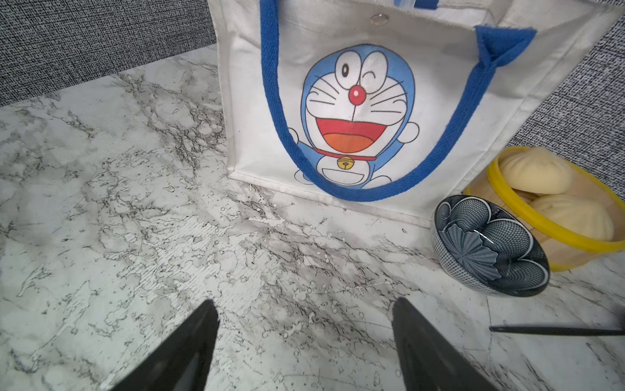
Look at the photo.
Q1. Is the cartoon cat @ (359, 86) left or right of the gripper, and by how much?
A1. 4.9 centimetres to the right

Q2. Is the dark patterned bowl @ (489, 251) left or right of the gripper, and by how much?
A2. 23.2 centimetres to the right

Q3. Is the canvas bag @ (376, 98) left or right of the gripper, and by how much?
A3. 6.7 centimetres to the right

Q4. How much farther forward along the approach axis is the canvas bag @ (376, 98) than the fingertips?
A4. 16.2 centimetres

Q5. How much approach distance remains between the fingertips and the cartoon cat @ (359, 86)?
A5. 16.1 centimetres

